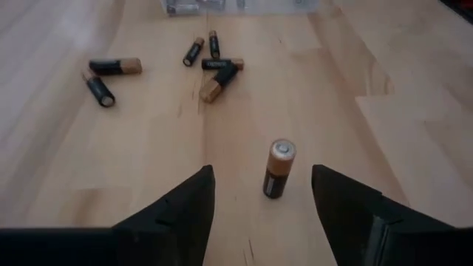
[request] Dragging both straight at the camera, does the black-and-copper battery at <281, 156> reach it before the small copper-and-black cylindrical battery at <194, 51>?
[reply] yes
[request] If a robot cleared objects in order of distance from the camera, farthest first, would the black-and-copper battery at <281, 156> be cleared before the small dark battery at <214, 45>?
[reply] no
[request] If the small copper-and-black cylindrical battery at <194, 51> and the black-and-copper battery at <281, 156> traded places, would the small copper-and-black cylindrical battery at <194, 51> end up to the right or left of the black-and-copper battery at <281, 156>?
[reply] right
[request] Does nudging the small copper-and-black cylindrical battery at <194, 51> on its right side, as the camera sees it, move it closer or farther, relative to the black-and-copper battery at <281, 156>?
[reply] farther
